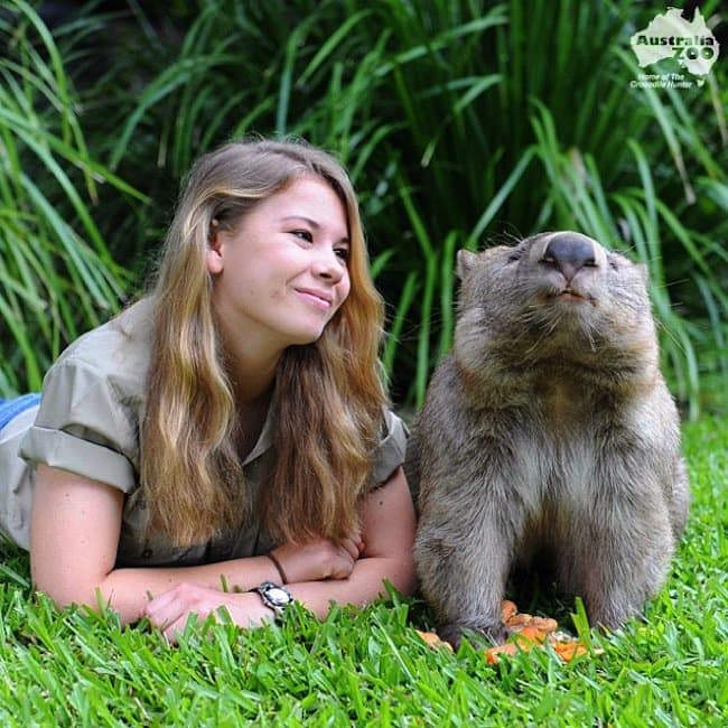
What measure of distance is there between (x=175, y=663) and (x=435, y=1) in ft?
13.9

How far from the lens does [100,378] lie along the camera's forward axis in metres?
2.98

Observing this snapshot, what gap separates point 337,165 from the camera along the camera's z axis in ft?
11.0

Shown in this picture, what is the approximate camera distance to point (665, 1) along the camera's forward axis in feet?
20.3

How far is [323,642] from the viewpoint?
2779 millimetres

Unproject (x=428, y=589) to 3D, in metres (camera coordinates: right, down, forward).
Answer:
(0.17, 0.61, 3.02)

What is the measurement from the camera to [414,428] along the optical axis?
360cm

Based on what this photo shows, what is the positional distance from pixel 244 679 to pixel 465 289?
4.03 ft

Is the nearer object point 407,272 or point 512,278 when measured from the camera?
point 512,278

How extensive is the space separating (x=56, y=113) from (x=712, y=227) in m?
3.88

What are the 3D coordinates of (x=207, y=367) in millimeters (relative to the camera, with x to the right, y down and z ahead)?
(-426, 11, 3072)

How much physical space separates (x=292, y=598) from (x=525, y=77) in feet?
12.1

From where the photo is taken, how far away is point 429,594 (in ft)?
9.89

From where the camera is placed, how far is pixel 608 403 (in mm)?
2914

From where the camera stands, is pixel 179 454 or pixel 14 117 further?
pixel 14 117

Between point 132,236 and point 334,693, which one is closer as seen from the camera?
point 334,693

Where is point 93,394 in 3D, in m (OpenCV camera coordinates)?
(-0.71, 0.08, 2.96)

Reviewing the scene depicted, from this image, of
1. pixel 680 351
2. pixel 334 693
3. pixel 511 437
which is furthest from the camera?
pixel 680 351

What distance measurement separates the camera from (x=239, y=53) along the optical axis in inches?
261

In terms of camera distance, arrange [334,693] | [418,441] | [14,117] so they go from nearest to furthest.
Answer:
[334,693], [418,441], [14,117]

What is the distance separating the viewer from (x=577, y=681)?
255cm

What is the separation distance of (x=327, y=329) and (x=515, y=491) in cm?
79

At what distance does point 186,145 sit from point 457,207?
149 centimetres
